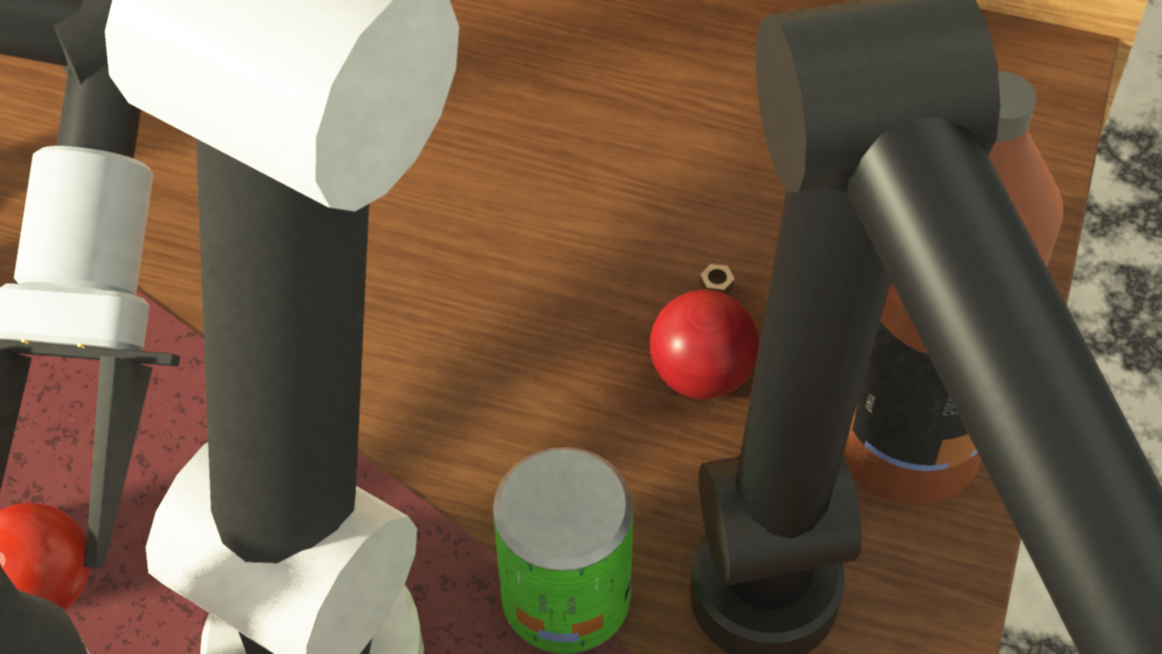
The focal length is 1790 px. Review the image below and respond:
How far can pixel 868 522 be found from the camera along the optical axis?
1061 mm

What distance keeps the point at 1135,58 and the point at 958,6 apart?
179.3 centimetres

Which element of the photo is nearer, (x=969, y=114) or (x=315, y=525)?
(x=969, y=114)

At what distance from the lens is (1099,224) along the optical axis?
7.066 ft

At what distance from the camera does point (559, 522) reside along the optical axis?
0.935m

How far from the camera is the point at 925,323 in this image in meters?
0.626

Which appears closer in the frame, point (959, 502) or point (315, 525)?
point (315, 525)

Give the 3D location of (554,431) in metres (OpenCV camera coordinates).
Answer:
(-0.017, 0.064, 1.099)

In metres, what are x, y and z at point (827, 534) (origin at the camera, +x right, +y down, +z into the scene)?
(0.127, 0.107, 0.922)

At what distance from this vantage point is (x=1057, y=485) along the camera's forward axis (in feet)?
1.965

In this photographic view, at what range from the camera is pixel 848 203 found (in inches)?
26.40

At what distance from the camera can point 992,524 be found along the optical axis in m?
1.059

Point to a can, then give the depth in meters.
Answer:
(564, 549), 0.926 meters

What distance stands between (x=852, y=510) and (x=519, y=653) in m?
0.216

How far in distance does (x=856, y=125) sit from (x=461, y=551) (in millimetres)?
502

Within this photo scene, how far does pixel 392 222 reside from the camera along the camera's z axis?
1195 mm

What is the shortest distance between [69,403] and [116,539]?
0.105 metres

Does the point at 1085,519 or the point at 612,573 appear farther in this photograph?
the point at 612,573

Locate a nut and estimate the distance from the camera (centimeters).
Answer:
[718,274], 116.2 centimeters
